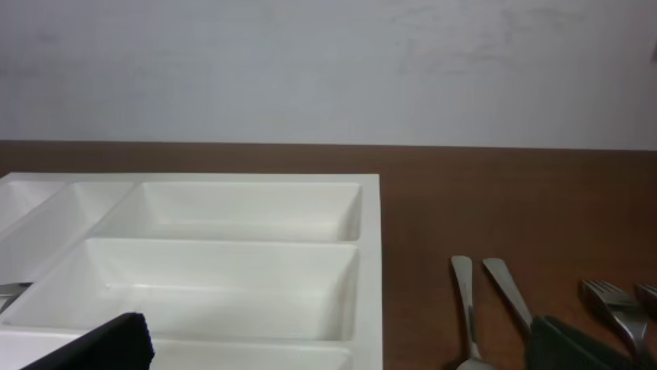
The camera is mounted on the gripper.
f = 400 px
how much deeper in the frame is the spot at pixel 34,278 than the spot at pixel 411,330
I need it in millimeters.
About 74 mm
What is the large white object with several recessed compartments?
It is a compartmented organizer tray.
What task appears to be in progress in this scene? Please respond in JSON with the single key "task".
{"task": "sorting cutlery into a compartmented tray"}
How far off is the spot seen at 472,360 from whoever took this picture? I need it in millimeters.
About 267 mm
What distance is the spot at pixel 574,293 from the camera at? I need it in millimeters.
About 329 mm
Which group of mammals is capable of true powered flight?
Bats
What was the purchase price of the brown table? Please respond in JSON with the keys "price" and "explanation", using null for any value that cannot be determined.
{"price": null, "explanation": "The purchase price of the table cannot be determined from the photo."}
